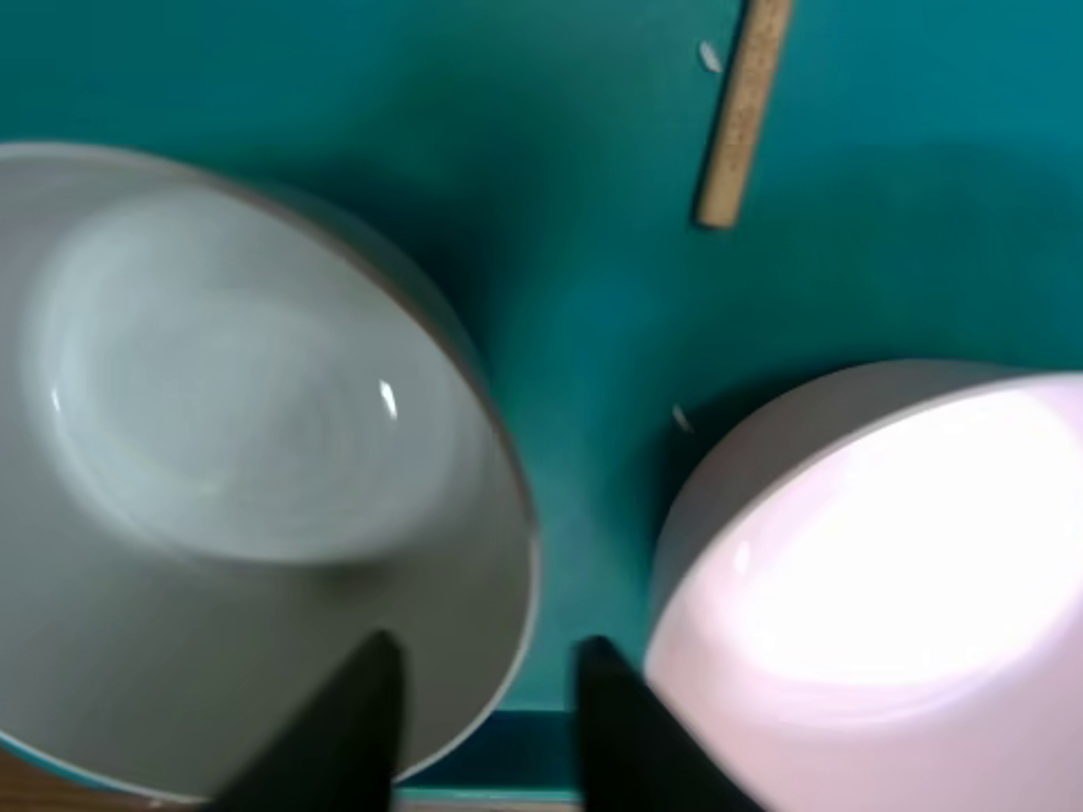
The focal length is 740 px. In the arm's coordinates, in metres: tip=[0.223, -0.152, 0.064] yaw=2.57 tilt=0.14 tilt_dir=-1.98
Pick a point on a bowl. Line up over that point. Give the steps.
Bowl: at (145, 470)
Where the gripper would land: (491, 521)
Error right in the picture ≈ -0.076 m
Error up in the picture ≈ -0.002 m
Picture right, in the arm's axes = (cos(yaw), sin(yaw)) = (cos(2.57), sin(2.57)) = (-0.841, 0.541)
Picture up, in the arm's axes = (-sin(yaw), cos(yaw)) = (-0.541, -0.841)
Move = error right × picture right + error up × picture up = -0.076 × (-0.841, 0.541) + (-0.002) × (-0.541, -0.841) = (0.065, -0.039) m
New position = tip + move = (0.223, -0.152) + (0.065, -0.039) = (0.288, -0.191) m
Length of the move = √(0.065² + (-0.039)²) = 0.076 m
Lined up to begin with (within 0.02 m)? 0.076 ≥ 0.02, so no
